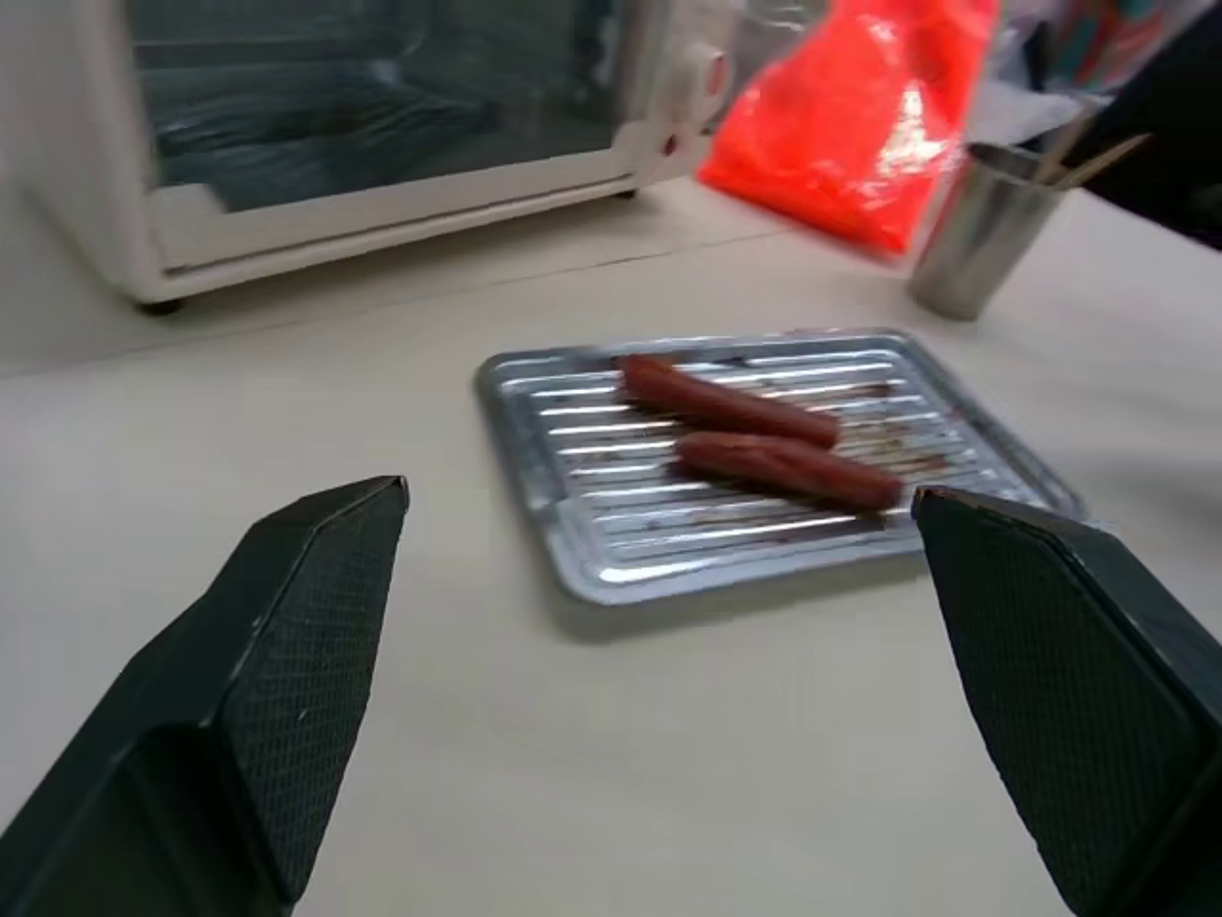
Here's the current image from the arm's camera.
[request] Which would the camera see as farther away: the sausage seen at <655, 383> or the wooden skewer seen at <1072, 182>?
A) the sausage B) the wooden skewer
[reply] B
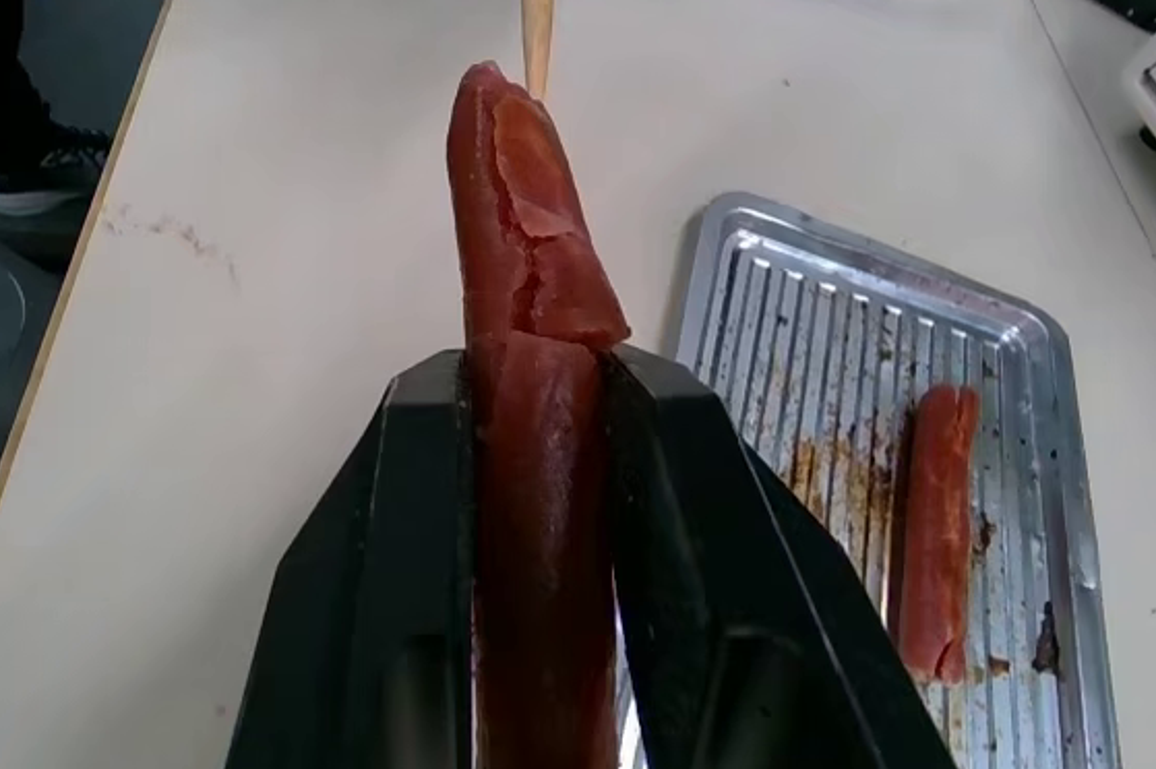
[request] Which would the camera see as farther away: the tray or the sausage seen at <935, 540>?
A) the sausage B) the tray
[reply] B
